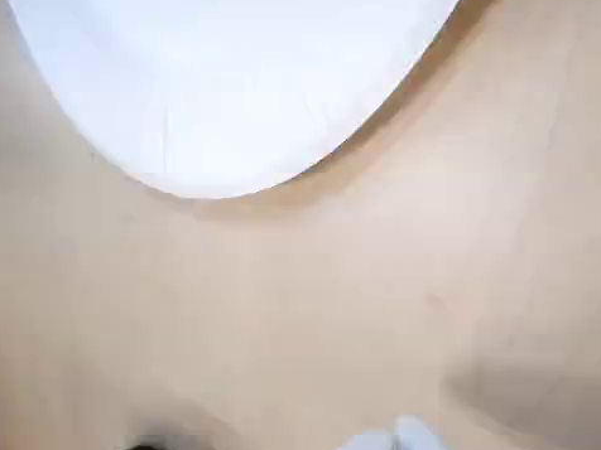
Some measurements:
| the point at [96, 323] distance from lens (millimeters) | 217 |
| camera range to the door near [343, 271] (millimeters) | Not in view |
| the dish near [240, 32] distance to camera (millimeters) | 116 |
